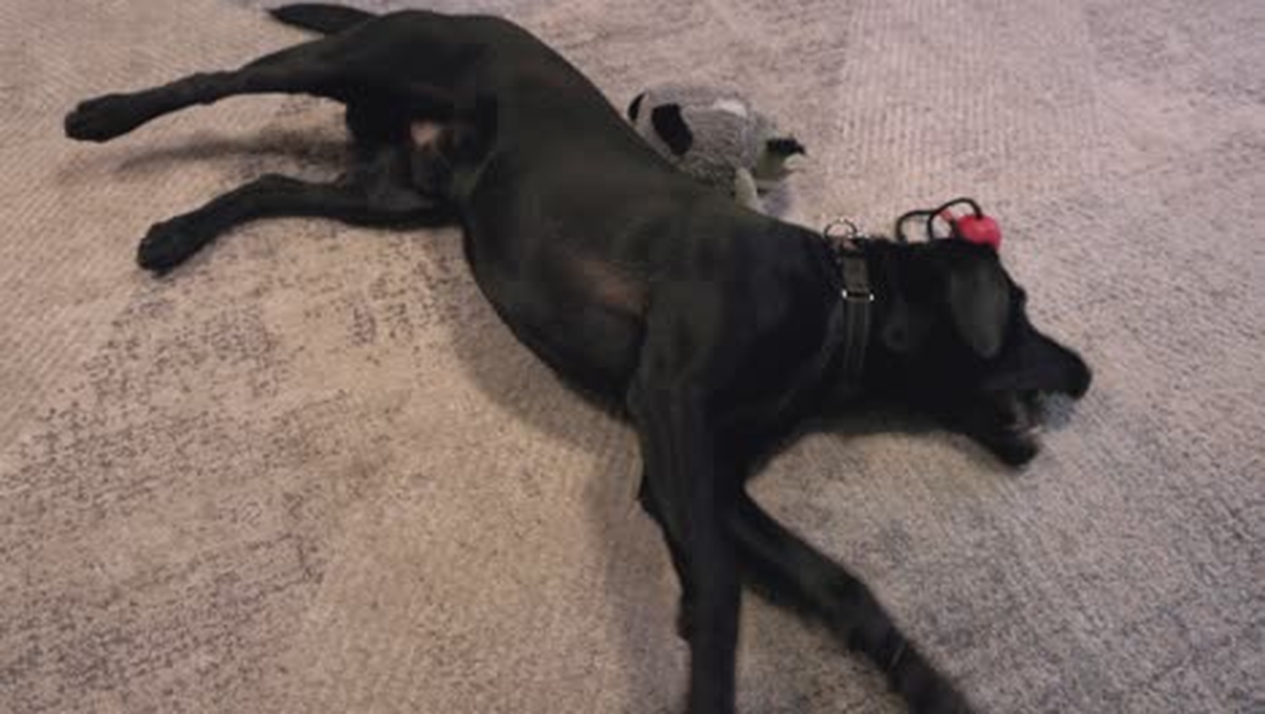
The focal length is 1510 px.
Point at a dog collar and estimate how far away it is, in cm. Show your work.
Position in the image: (850, 301)
Opposite edges: (847, 223), (852, 382)
Size in the image = √((852 - 847)² + (382 - 223)²) = 159 px
True size ≈ 15.0 cm
Distance = focal length × true size / size in the image = 1510 × 15.0 / 159 = 142.5 cm
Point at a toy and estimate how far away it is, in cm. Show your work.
Position in the image: (717, 139)
Opposite edges: (636, 98), (787, 174)
Size in the image = √((787 - 636)² + (174 - 98)²) = 169 px
True size ≈ 18.1 cm
Distance = focal length × true size / size in the image = 1510 × 18.1 / 169 = 161.7 cm
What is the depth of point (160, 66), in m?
1.838
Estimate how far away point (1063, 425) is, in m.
1.532
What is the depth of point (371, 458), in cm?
144.7
